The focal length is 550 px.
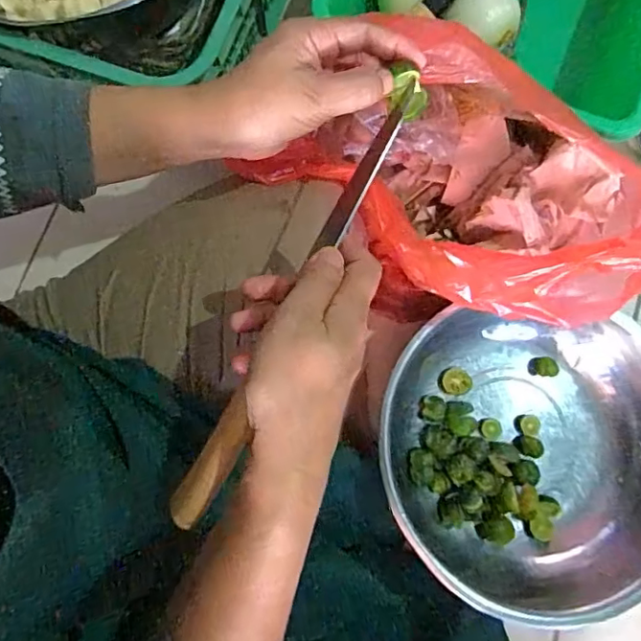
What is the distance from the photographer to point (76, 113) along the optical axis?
0.307 metres

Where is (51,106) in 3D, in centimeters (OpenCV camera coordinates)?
(-15.5, -12.4, 30.2)

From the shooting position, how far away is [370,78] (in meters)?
0.296

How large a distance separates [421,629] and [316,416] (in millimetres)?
311

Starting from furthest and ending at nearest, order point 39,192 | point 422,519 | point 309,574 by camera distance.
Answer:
point 422,519
point 309,574
point 39,192

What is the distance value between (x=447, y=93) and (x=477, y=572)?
414mm

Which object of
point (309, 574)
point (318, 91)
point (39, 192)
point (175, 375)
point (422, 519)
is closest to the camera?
point (318, 91)

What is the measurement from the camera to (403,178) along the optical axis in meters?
0.499

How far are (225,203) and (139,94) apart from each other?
129mm

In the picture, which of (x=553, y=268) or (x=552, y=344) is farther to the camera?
(x=552, y=344)

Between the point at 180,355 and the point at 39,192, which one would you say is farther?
the point at 180,355

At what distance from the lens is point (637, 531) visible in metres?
0.485

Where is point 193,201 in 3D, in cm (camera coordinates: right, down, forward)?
(-10.5, -10.0, 44.5)

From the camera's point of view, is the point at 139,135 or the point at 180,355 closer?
the point at 139,135

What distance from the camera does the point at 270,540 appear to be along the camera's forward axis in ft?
0.873

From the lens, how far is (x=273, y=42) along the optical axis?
29.5cm

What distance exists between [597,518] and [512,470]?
0.253ft

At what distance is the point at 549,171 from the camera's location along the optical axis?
417mm

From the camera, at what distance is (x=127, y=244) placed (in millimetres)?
443

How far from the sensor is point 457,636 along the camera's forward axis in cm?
49.7

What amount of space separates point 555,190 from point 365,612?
1.221 ft

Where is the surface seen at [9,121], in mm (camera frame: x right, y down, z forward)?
(-177, -114, 299)

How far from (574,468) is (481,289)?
0.254m
